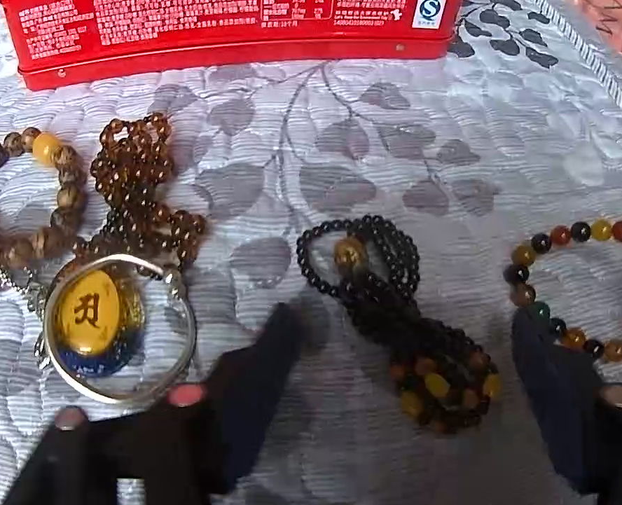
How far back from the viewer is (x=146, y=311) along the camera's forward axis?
0.131 m

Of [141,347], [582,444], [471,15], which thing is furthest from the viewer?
[471,15]

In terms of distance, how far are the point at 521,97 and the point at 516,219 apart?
0.285 ft

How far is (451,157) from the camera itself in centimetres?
16.8

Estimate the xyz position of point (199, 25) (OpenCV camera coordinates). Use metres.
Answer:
(-0.057, -0.103, 0.179)

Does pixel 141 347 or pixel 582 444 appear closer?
pixel 582 444

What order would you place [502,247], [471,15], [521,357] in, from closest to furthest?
[521,357], [502,247], [471,15]

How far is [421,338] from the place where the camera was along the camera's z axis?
11.8 centimetres

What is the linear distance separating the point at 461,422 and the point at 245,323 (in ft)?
0.227

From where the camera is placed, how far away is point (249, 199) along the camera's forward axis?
6.11 inches

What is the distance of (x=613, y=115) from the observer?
19.6 centimetres

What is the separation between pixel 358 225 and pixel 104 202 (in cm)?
9.8

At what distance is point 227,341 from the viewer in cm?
12.7

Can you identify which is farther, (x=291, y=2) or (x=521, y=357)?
(x=291, y=2)

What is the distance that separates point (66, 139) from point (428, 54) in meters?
0.189

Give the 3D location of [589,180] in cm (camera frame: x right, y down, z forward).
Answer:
(12.6, -3.2, 16.6)

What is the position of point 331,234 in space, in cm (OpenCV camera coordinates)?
(0.7, -0.6, 14.8)

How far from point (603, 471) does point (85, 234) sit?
0.167 metres

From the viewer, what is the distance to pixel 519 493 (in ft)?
0.325

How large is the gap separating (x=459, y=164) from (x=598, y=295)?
0.254 feet

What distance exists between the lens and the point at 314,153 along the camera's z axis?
0.555ft

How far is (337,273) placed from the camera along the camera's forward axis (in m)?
0.139
